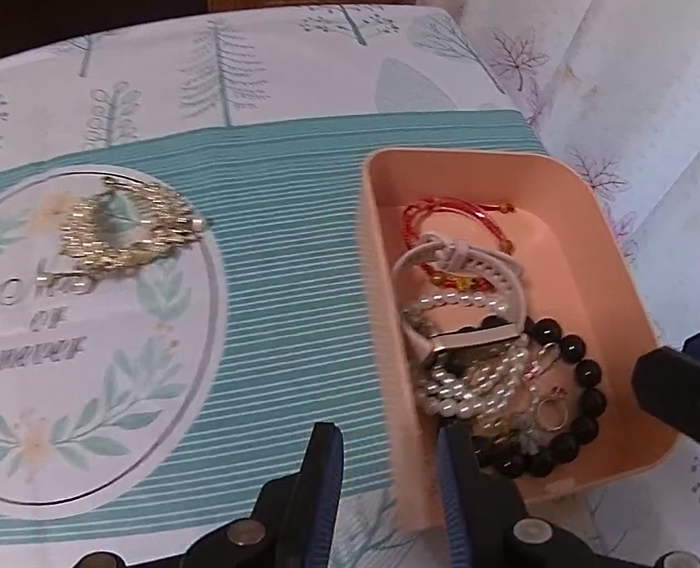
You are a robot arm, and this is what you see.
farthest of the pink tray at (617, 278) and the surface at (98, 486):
The pink tray at (617, 278).
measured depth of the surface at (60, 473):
0.19 meters.
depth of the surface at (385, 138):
0.32 meters.
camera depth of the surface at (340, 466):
0.11 meters.
